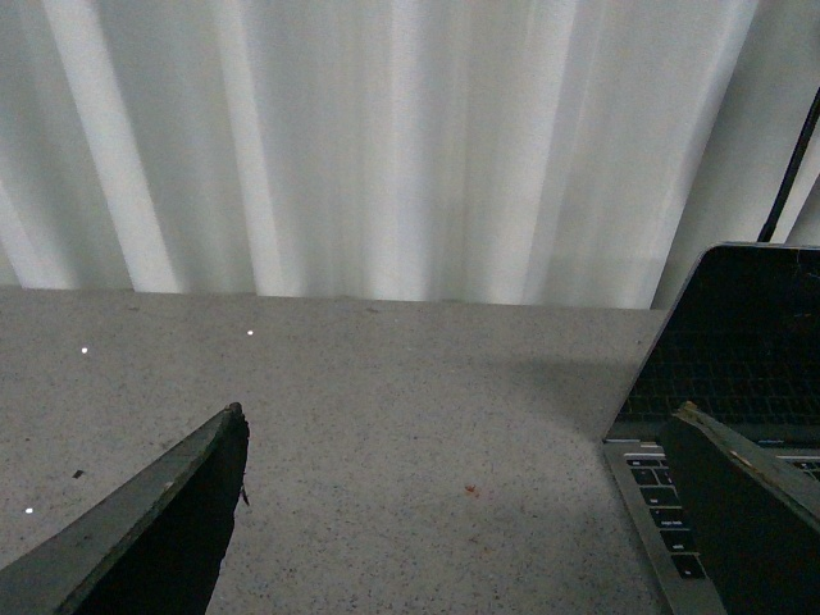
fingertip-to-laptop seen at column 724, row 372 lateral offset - right 220 mm
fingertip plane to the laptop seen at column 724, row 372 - 220 mm
